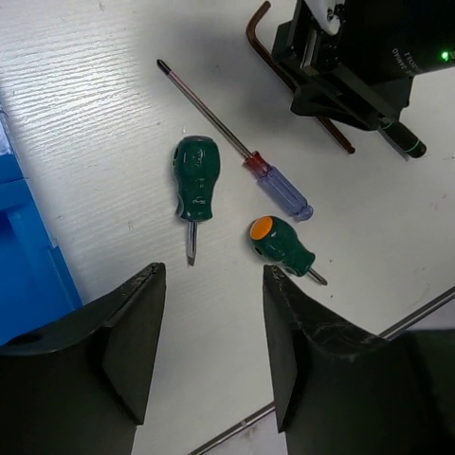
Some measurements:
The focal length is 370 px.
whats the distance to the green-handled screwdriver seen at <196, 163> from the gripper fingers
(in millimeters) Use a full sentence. The distance separating the green-handled screwdriver seen at <196, 163> from the fingertips is 129 millimeters.
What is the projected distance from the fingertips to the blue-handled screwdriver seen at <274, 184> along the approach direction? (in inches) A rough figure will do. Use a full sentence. Depth-wise, along the approach, the blue-handled screwdriver seen at <274, 184> lies in front of the fingers by 6 inches.
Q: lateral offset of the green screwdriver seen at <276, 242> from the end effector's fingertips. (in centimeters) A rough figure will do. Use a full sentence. Relative to the jaws, the side-to-side position of the green screwdriver seen at <276, 242> is 4 centimeters to the right.
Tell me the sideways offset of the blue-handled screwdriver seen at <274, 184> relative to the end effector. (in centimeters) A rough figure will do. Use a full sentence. The lateral shift required before the jaws line up with the blue-handled screwdriver seen at <274, 184> is 4 centimeters to the right.
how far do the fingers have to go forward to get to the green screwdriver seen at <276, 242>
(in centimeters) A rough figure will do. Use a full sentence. Looking down the gripper's axis, the fingertips are behind the green screwdriver seen at <276, 242> by 10 centimeters.
